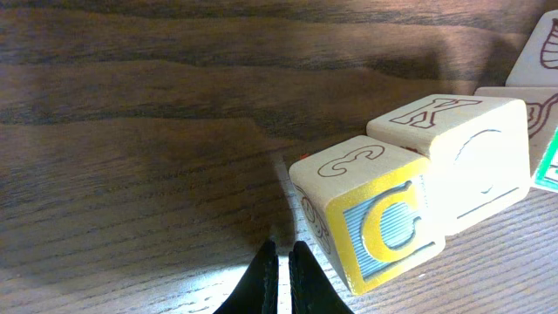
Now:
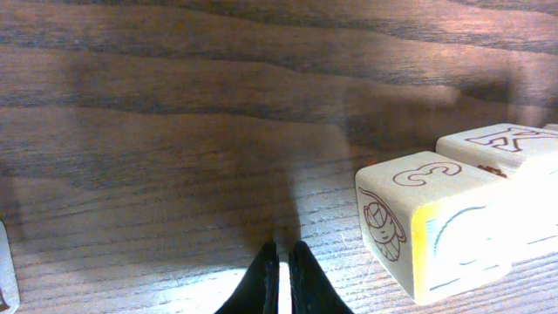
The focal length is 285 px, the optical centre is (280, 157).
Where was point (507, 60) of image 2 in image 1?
[424, 36]
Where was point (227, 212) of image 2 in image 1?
[145, 219]
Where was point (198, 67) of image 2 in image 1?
[87, 70]
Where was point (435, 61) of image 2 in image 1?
[348, 42]
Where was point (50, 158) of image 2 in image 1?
out of view
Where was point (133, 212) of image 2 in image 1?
[41, 229]
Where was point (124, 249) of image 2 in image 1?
[36, 270]
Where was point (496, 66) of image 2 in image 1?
[414, 43]
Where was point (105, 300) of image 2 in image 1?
out of view
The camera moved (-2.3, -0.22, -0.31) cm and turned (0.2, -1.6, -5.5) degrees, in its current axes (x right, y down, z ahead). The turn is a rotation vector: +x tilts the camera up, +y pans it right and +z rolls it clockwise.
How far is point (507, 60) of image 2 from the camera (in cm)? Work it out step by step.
Same point in image 1: (424, 36)
Lens distortion: small
Without the rotation = (424, 36) rotated by (-0.2, 1.6, 5.5) degrees = (445, 50)
Disparity in x = 445 - 507 = -62 px
Pixels from centre = 445 - 280 = 165 px
Depth = (focal length * move right - pixels from centre * move ahead) / disparity = (285 * (-2.3) - 165 * (-0.31)) / (-62) = (-655.5 - (-51.15)) / (-62) = -604.35 / (-62) = 9.7 cm
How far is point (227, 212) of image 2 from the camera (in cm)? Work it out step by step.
Same point in image 1: (145, 219)
Lens distortion: small
Without the rotation = (145, 219) rotated by (-0.2, 1.6, 5.5) degrees = (149, 207)
Disparity in x = 149 - 227 = -78 px
Pixels from centre = 149 - 280 = -131 px
Depth = (focal length * move right - pixels from centre * move ahead) / disparity = (285 * (-2.3) - (-131) * (-0.31)) / (-78) = (-655.5 - 40.61) / (-78) = -696.11 / (-78) = 8.9 cm
